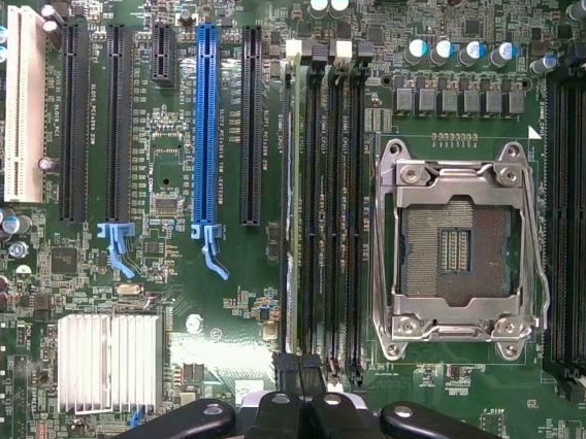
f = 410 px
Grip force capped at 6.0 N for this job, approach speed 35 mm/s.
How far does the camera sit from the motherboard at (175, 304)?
around 18.8 centimetres
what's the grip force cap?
6.0 N
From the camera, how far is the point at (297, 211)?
around 18.6 centimetres
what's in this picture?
A top-down view of a green computer motherboard with a metal-framed CPU socket, long expansion and memory slots, a finned heatsink, and a black gripper at the bottom edge.
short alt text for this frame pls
Gripper over a green circuit board
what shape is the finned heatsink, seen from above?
It looks roughly square from above.
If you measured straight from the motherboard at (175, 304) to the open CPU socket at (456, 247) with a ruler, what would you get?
around 13.4 centimetres
